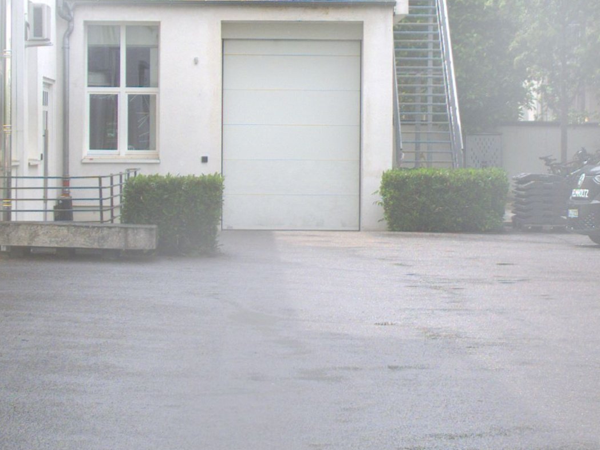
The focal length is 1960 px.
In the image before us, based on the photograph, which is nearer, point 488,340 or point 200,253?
point 488,340

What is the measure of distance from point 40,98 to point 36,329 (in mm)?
14144

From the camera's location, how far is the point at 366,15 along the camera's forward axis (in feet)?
112

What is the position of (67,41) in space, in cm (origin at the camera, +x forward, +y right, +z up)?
(3242, -385, 302)

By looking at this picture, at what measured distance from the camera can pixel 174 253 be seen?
74.1 ft

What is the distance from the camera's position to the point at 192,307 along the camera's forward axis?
53.7 ft

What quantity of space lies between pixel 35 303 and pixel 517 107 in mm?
29615

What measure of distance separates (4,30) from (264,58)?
33.0 feet

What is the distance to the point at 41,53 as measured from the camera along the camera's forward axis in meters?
27.8

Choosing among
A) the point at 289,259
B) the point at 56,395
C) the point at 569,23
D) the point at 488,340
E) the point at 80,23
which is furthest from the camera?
the point at 569,23

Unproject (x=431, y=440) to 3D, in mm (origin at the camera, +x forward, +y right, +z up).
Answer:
(9256, 618, -1008)

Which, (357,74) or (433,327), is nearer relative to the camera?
(433,327)

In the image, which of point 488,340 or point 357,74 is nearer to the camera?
point 488,340

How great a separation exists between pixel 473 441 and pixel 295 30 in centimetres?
2545

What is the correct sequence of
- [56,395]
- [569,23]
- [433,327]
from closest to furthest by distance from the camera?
[56,395] → [433,327] → [569,23]

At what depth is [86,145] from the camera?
33.7 metres

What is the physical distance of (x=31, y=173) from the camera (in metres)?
27.4

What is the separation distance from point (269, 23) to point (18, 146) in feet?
33.4

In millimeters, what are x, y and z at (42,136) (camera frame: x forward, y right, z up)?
(27807, -3661, 1244)

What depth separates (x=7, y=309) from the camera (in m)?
15.3

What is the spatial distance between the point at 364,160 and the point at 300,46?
228 centimetres

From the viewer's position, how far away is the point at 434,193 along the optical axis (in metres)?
31.8

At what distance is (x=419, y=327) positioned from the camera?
49.3 ft
